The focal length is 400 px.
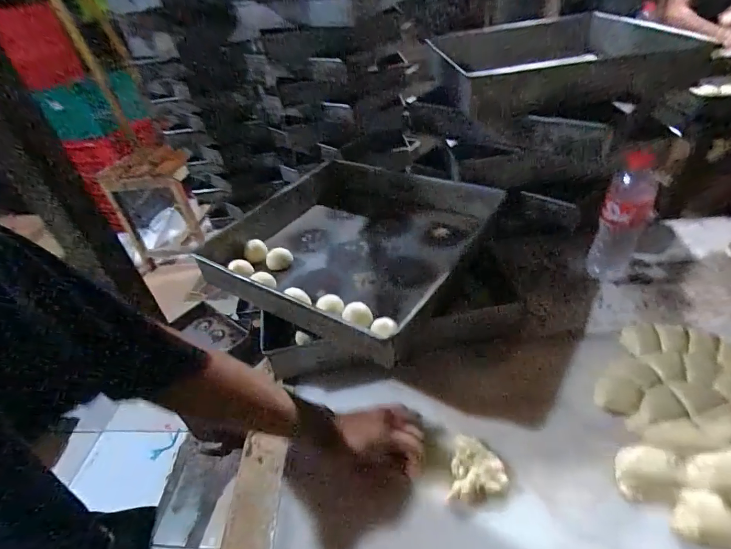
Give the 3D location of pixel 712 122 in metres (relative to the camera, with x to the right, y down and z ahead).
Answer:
(1.090, -0.476, 1.252)

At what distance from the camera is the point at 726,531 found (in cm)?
41.0

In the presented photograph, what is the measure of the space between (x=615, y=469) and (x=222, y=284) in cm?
61.4

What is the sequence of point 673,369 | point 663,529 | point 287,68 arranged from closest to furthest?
point 663,529 → point 673,369 → point 287,68

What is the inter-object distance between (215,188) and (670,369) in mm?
1732

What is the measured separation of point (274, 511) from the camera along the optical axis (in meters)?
0.489

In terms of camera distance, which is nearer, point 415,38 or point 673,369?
point 673,369

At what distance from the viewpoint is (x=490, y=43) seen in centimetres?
103.3

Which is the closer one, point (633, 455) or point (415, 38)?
point (633, 455)

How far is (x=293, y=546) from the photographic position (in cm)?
46.4

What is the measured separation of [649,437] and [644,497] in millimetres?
77

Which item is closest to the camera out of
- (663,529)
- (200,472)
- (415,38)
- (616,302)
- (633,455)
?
(663,529)

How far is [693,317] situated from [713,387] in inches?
5.57

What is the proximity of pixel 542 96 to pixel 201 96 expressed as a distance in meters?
1.264

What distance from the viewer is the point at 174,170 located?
218.9cm

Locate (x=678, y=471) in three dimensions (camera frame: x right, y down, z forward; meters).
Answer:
(0.359, 0.226, 0.457)

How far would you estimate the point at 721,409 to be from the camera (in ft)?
1.649

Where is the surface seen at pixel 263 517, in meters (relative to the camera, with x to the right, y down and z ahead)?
(-0.125, 0.296, 0.485)

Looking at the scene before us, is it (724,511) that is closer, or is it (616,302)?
(724,511)

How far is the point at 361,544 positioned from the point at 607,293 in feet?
1.882

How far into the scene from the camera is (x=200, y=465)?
5.006ft

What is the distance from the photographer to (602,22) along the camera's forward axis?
0.900 meters

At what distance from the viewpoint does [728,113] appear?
1.223 metres
